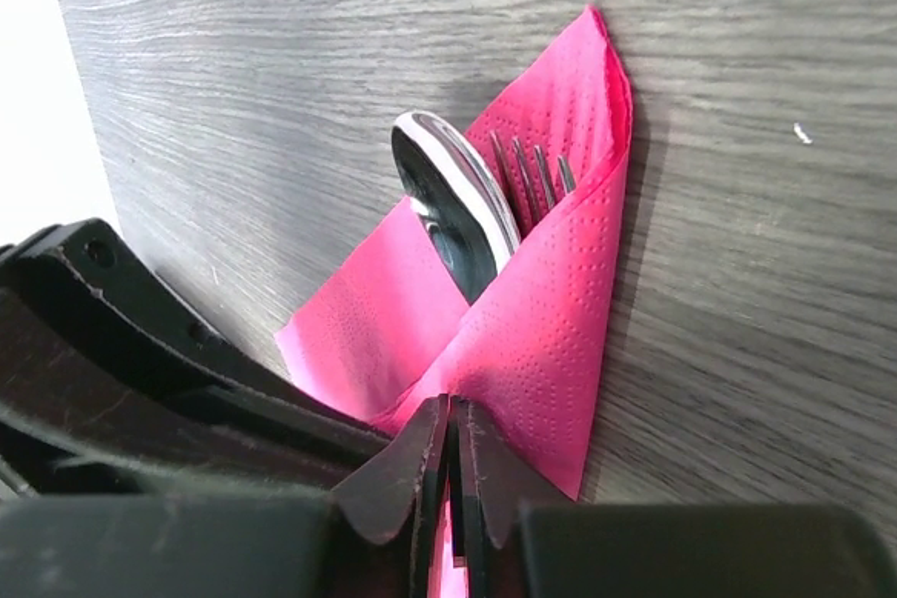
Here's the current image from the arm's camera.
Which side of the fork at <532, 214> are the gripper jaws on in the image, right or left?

Left

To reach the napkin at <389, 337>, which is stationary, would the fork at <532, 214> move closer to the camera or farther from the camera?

Farther

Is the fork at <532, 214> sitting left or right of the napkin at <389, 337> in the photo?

Right

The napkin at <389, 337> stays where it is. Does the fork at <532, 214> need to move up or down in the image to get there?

Down

